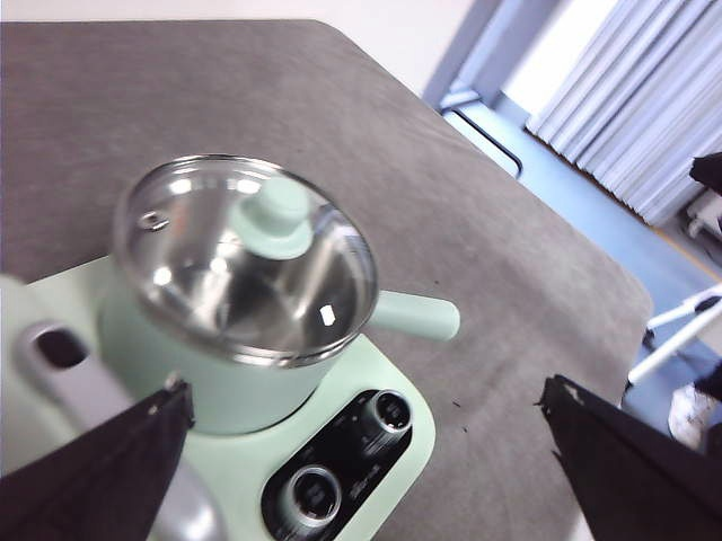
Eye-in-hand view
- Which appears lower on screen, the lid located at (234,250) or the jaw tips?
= the jaw tips
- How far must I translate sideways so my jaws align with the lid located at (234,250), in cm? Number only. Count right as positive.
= -7.7
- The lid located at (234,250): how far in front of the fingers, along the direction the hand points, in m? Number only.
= 0.167
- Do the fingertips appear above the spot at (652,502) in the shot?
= yes
